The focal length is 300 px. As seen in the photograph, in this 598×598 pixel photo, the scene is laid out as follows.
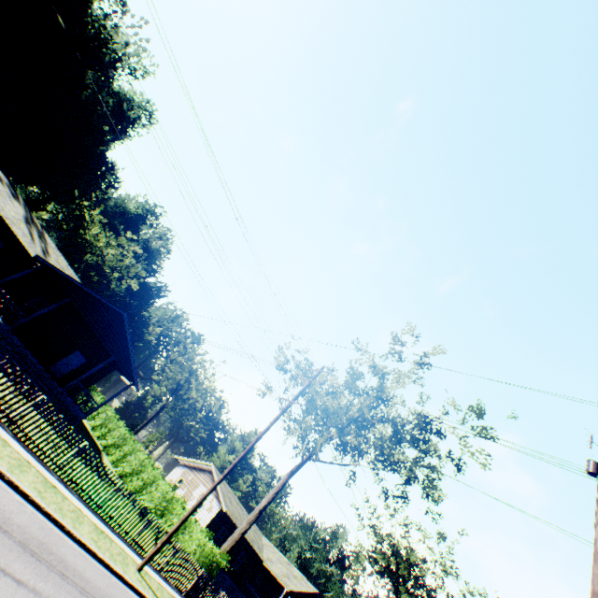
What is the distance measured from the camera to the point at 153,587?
37.7ft

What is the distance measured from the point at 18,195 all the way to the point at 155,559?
28.4m

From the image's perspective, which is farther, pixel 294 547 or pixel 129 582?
pixel 294 547

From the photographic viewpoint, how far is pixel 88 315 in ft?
67.0

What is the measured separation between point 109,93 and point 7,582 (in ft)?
241

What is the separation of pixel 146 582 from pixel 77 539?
435cm

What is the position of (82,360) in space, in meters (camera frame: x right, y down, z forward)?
(-17.76, 5.02, 24.55)

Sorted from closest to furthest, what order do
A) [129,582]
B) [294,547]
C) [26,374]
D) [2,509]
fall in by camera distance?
[2,509] → [129,582] → [26,374] → [294,547]

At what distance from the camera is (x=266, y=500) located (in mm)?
21000

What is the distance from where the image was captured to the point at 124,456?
25.3 metres

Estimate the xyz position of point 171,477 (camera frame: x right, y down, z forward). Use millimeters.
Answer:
(-15690, 22011, 36781)

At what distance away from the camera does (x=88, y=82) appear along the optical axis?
36.0 m

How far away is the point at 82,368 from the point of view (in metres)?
24.5

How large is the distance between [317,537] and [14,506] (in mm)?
92332

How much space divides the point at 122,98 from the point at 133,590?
67719 millimetres

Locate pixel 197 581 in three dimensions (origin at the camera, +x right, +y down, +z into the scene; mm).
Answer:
(-5258, 14660, 15508)

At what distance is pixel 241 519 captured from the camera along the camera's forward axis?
3419 cm

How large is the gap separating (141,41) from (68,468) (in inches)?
2242

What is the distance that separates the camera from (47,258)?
919 inches

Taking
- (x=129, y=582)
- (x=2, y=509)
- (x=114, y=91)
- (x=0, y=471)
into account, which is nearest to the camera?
(x=2, y=509)

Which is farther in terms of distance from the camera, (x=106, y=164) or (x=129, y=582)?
(x=106, y=164)

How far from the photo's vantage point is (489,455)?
2056cm

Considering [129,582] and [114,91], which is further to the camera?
[114,91]
